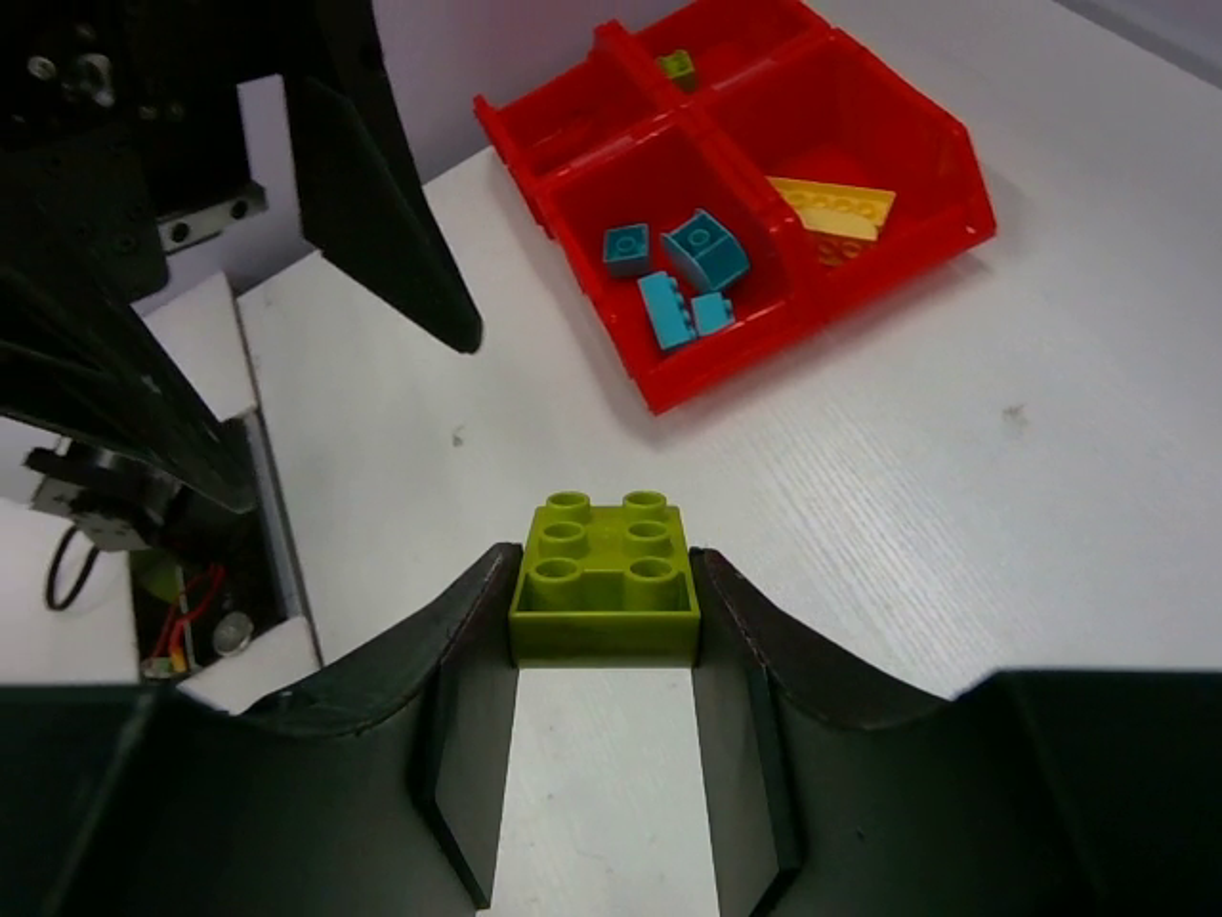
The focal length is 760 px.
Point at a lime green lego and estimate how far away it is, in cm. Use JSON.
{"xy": [604, 597], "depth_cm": 12.9}
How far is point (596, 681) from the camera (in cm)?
42.4
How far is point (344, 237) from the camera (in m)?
0.226
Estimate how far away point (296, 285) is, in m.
0.678
